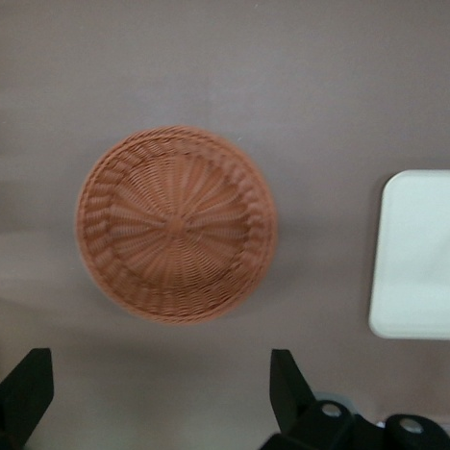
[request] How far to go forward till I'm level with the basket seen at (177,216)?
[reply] 42.7 centimeters.
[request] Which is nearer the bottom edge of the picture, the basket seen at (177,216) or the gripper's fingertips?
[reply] The gripper's fingertips.
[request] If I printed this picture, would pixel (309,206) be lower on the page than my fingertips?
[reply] No.
